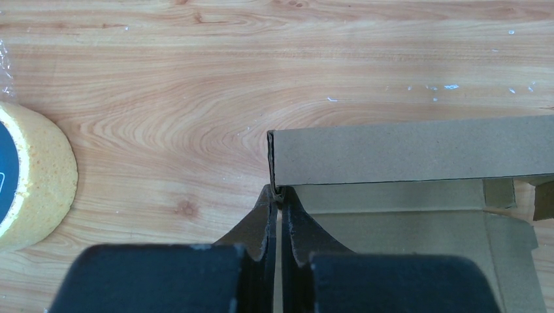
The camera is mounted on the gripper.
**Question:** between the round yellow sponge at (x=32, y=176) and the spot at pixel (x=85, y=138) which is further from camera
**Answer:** the spot at pixel (x=85, y=138)

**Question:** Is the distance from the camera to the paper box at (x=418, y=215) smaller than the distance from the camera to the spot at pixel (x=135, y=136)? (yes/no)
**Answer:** yes

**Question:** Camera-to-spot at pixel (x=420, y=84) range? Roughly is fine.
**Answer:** 19 centimeters

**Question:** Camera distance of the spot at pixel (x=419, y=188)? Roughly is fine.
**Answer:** 18 centimeters

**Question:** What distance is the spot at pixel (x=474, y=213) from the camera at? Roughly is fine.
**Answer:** 18 centimeters

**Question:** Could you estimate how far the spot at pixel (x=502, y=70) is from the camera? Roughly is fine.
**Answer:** 18 centimeters

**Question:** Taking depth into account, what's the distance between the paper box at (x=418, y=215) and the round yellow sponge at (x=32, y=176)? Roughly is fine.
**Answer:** 24 centimeters

